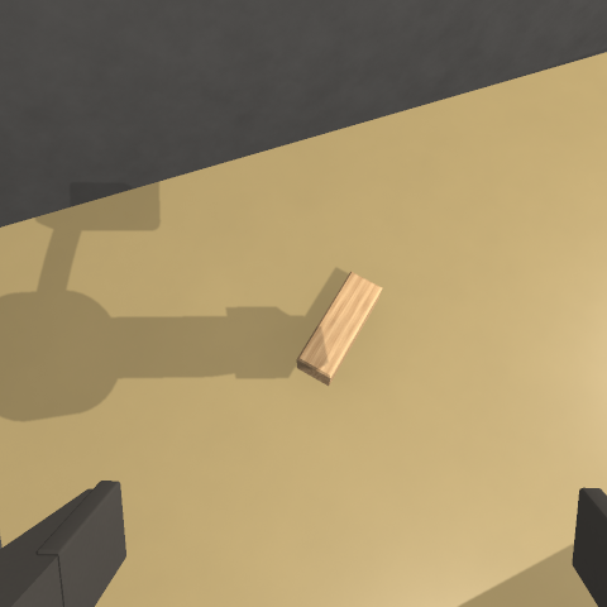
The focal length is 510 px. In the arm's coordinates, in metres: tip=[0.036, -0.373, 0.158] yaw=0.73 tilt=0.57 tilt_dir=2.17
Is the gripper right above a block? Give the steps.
Block: at (339, 328)
Going straight down, the gripper lands at: (322, 510)
Offset right in the picture ≈ 0.008 m
Offset up in the picture ≈ 0.105 m
Picture right, in the arm's axes = (cos(yaw), sin(yaw)) = (cos(0.73), sin(0.73)) = (0.745, 0.667)
Picture up, in the arm's axes = (-sin(yaw), cos(yaw)) = (-0.667, 0.745)
Move = offset right × picture right + offset up × picture up = 0.008 × (0.745, 0.667) + 0.105 × (-0.667, 0.745) = (-0.064, 0.084) m
Goal = tip + move = (0.036, -0.373) + (-0.064, 0.084) = (-0.028, -0.289) m
Distance to move = √((-0.064)² + 0.084²) = 0.106 m
Lined up (within 0.02 m)? 0.106 ≥ 0.02, so no
